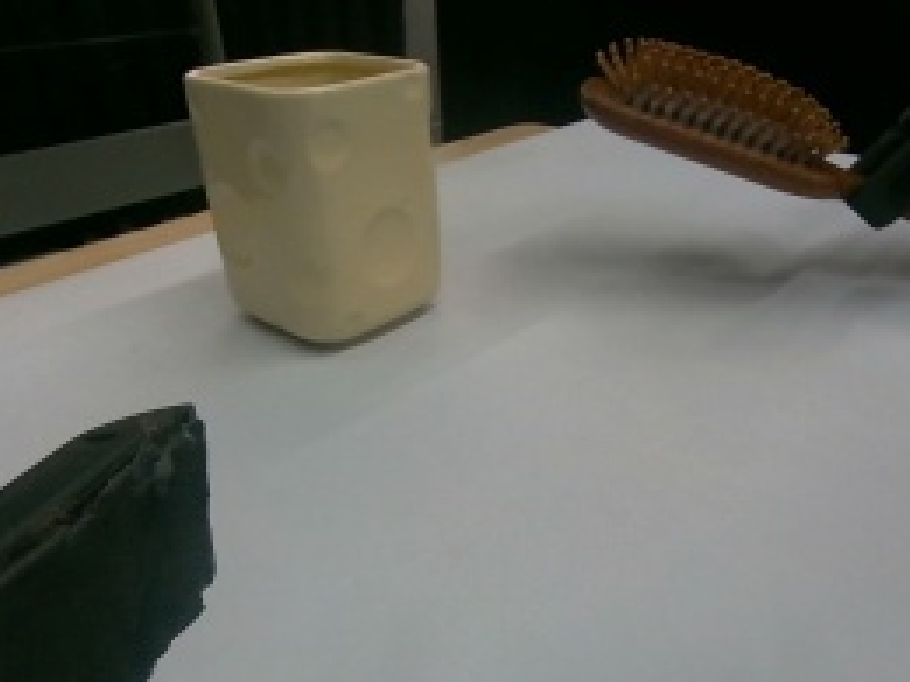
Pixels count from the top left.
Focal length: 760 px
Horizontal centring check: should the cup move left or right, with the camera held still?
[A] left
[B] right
[B] right
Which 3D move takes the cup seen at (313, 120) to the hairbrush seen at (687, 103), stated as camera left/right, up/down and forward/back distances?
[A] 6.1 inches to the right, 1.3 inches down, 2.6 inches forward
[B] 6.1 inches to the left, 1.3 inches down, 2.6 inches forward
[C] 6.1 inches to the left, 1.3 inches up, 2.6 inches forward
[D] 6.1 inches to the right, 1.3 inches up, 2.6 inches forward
[D] 6.1 inches to the right, 1.3 inches up, 2.6 inches forward
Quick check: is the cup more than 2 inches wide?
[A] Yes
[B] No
[A] Yes
